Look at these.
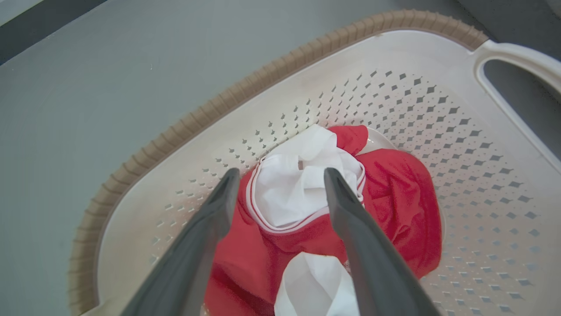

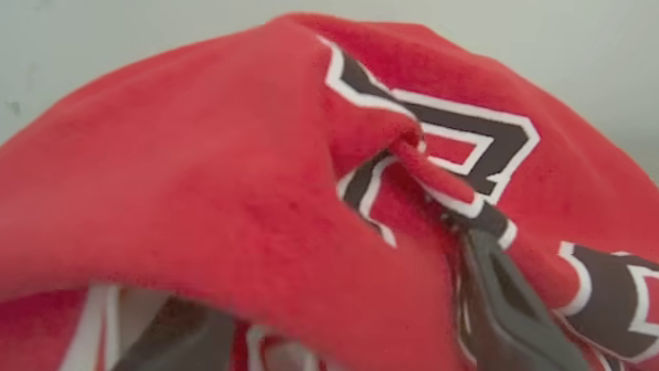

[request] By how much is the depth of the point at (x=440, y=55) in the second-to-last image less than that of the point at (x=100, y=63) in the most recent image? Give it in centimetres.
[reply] 25.4 cm
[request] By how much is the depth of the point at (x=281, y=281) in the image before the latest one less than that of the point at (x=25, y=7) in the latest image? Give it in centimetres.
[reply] 20.0 cm
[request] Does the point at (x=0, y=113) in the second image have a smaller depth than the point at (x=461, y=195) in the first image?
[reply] no
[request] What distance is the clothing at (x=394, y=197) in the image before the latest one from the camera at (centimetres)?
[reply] 22.5 cm
